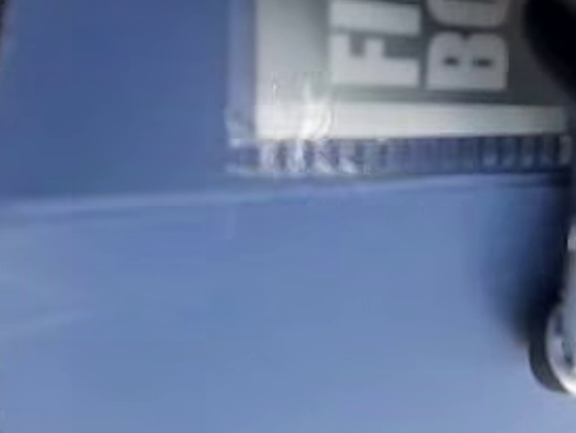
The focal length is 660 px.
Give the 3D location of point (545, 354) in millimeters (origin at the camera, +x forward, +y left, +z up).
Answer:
(110, -44, -24)

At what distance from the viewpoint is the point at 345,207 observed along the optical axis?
0.087m

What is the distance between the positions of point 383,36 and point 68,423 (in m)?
0.076

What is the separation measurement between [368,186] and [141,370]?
45mm

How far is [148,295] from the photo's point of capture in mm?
91

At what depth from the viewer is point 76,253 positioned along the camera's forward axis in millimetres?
84

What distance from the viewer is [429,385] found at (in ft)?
0.369

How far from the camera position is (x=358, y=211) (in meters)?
0.088

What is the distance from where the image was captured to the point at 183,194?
0.082 m

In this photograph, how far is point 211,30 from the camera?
75mm

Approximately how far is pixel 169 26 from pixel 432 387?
7.4 cm

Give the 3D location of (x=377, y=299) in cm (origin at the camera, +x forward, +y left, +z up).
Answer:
(10.1, -1.4, -1.3)

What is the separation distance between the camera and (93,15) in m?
0.072

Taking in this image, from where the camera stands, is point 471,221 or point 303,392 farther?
point 303,392

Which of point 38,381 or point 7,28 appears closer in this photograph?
point 7,28

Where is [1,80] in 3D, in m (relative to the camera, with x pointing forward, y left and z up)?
(0.073, 0.030, 0.014)

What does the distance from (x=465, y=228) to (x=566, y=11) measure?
35 mm

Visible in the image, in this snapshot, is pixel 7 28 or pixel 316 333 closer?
pixel 7 28

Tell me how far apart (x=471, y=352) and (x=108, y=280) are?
0.060m

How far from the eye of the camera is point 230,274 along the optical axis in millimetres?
92

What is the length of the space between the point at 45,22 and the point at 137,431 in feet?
0.225
